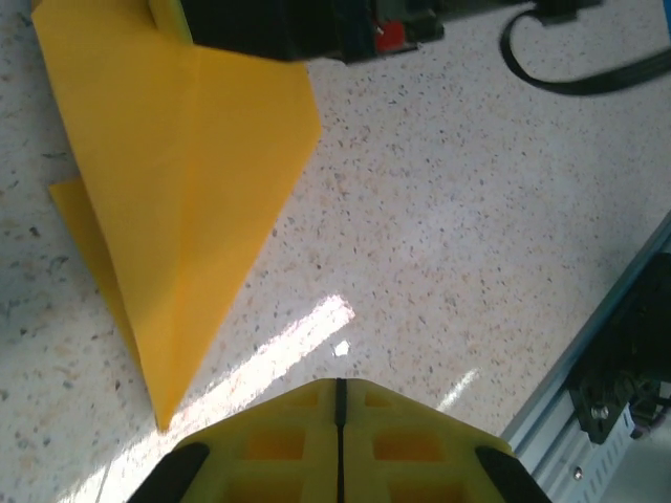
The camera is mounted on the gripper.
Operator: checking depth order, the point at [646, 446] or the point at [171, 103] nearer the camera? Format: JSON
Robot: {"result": "point at [171, 103]"}
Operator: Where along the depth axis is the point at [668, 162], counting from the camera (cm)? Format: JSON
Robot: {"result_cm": 41.8}
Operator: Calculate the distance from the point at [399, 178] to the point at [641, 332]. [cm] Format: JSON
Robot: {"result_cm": 27.3}
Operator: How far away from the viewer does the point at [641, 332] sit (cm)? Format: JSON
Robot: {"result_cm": 33.8}
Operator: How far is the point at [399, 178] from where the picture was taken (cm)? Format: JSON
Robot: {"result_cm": 21.9}
